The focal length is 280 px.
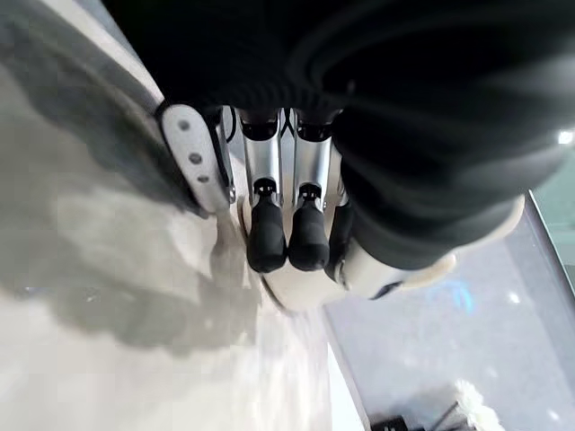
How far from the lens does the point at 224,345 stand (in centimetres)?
10.8

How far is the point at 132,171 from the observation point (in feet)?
0.30

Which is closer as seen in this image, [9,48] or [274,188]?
[9,48]

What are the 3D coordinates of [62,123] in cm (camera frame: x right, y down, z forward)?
(-5.8, -2.8, 7.1)

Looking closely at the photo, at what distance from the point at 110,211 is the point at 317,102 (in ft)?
0.20

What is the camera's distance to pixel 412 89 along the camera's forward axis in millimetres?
48

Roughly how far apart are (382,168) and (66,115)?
81mm

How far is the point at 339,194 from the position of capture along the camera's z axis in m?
0.17

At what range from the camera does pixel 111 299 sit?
0.07m

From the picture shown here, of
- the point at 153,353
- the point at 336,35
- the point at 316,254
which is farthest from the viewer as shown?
the point at 316,254

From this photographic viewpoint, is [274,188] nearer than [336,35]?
No

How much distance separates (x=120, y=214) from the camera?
79 millimetres

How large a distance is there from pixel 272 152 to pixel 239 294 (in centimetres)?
7.2

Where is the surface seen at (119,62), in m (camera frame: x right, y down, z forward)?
(-0.066, -0.065, 0.107)

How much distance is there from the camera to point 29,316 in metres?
0.05

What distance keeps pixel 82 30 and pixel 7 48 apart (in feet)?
0.12

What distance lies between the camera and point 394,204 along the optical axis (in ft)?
0.22
